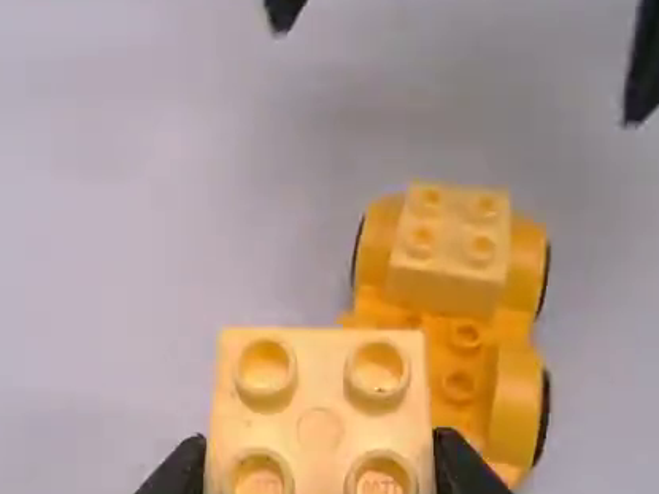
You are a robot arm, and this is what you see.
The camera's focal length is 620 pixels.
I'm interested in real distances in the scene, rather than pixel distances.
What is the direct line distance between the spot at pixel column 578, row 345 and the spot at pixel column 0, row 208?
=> 22.7 centimeters
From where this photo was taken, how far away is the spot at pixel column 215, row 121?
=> 28.5 centimeters
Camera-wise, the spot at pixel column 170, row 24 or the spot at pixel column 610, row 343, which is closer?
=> The spot at pixel column 610, row 343
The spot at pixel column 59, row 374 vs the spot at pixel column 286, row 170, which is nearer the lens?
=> The spot at pixel column 59, row 374
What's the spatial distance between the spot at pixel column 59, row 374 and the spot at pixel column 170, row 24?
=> 22.3 centimeters
